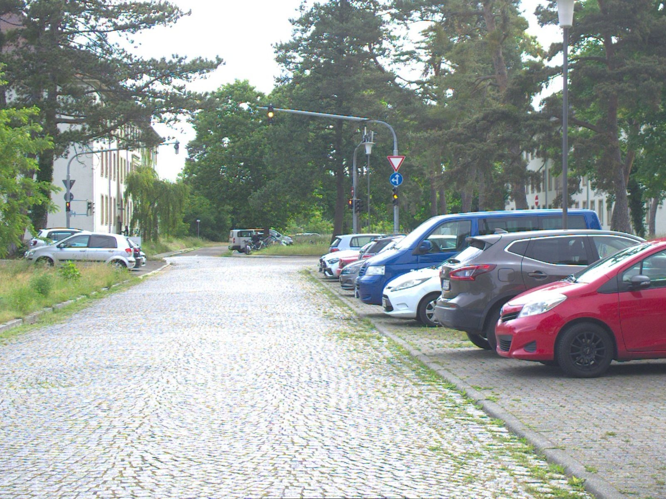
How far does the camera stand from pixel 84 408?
12.3 m

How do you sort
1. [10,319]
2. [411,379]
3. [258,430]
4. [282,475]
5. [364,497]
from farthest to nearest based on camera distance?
[10,319] → [411,379] → [258,430] → [282,475] → [364,497]

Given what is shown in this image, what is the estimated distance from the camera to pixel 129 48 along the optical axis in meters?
70.6

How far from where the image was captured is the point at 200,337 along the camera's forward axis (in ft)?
67.1

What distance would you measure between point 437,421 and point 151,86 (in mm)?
59320

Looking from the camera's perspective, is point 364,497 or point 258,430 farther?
point 258,430

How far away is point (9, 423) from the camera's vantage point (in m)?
11.4

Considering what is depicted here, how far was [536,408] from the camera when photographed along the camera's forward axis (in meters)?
12.7

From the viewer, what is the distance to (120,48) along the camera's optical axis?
70.7 meters

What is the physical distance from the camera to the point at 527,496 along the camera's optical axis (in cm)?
866

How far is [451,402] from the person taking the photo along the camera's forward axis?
13416 mm

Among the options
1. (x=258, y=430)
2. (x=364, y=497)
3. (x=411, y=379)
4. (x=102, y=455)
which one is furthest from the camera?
(x=411, y=379)

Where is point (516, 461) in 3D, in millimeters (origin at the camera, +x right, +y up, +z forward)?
(1292, -1483, 10028)

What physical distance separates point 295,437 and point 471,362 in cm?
717

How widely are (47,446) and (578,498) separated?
3788 millimetres

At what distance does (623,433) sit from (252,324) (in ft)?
42.5

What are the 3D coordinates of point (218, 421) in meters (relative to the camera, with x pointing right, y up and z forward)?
(-0.91, -1.36, 11.32)

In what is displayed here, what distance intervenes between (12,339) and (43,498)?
44.1 feet

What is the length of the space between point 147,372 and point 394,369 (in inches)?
117

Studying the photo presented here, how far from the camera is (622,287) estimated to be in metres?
14.9

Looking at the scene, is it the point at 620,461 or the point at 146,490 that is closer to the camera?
the point at 146,490

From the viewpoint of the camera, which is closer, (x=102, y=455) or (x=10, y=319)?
(x=102, y=455)

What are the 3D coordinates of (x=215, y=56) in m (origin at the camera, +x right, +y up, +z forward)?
(-5.90, 9.61, 71.58)
